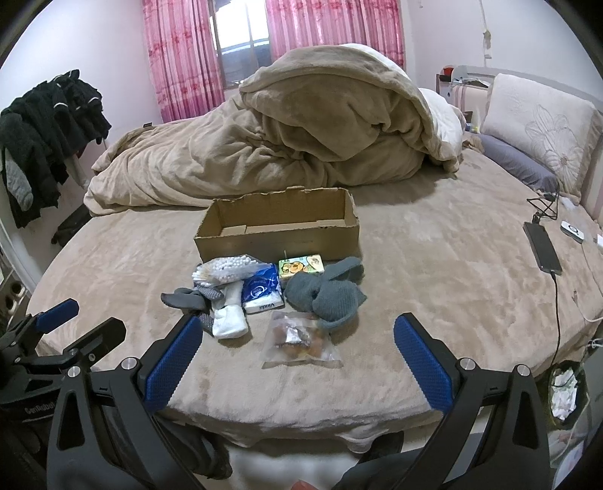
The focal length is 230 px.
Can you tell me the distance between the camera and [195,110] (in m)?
2.33

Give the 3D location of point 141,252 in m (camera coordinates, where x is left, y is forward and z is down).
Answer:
(0.351, 0.439, 0.012)

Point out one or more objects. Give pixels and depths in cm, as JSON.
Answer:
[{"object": "soft tissue pack", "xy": [262, 292], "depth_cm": 31.1}, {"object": "cardboard box", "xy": [279, 233], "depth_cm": 32.6}, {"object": "slippery snack bag", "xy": [302, 339], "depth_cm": 25.8}, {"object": "bed", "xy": [433, 264], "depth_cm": 33.4}]

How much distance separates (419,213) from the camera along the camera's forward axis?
1.495 ft

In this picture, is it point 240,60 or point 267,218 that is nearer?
point 267,218

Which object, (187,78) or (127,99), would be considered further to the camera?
(187,78)

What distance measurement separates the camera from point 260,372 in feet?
0.80

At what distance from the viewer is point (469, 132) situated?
33.78 inches

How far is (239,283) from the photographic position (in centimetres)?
31.1

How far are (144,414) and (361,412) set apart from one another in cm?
22.8

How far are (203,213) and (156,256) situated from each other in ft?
0.55

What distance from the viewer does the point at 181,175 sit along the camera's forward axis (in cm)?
53.0

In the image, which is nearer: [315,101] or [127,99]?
[315,101]

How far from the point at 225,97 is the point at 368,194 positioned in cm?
274.4

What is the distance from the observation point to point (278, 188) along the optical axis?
545 millimetres

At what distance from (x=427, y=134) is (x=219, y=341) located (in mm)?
621

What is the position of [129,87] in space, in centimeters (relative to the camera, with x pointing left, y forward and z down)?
(190.8, 162.5, -181.4)

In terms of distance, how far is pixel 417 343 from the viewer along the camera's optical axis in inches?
3.39
